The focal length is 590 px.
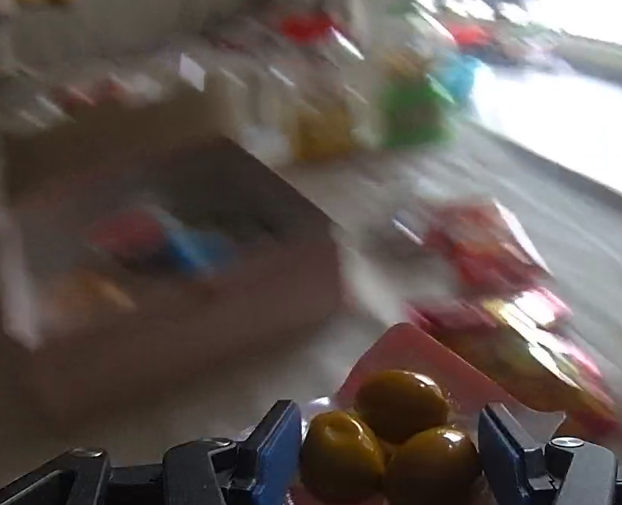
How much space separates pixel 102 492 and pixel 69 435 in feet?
0.814

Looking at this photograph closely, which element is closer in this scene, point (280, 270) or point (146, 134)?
point (280, 270)

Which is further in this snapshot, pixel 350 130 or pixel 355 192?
pixel 350 130

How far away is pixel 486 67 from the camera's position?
3214mm

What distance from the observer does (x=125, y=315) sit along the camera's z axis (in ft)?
1.016

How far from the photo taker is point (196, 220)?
0.437m

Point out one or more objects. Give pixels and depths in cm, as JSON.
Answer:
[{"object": "red snack bag", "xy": [486, 237], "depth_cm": 42.5}, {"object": "pink open box", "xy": [165, 260], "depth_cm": 39.1}, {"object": "red-yellow snack bag", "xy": [533, 354], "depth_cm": 29.7}]

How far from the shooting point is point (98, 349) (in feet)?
1.013

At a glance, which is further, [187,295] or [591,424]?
[187,295]

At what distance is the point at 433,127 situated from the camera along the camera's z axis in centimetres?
62.4

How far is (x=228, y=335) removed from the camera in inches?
13.72

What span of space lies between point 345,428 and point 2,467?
0.804 ft

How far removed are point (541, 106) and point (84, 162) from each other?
2.449 m

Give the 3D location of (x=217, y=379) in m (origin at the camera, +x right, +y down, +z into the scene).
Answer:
(-0.055, 0.072, 0.330)

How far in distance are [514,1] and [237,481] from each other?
3667 mm

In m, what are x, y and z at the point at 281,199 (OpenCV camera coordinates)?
(-0.022, -0.038, 0.419)

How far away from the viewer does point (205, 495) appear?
0.271ft

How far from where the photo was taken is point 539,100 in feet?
8.578
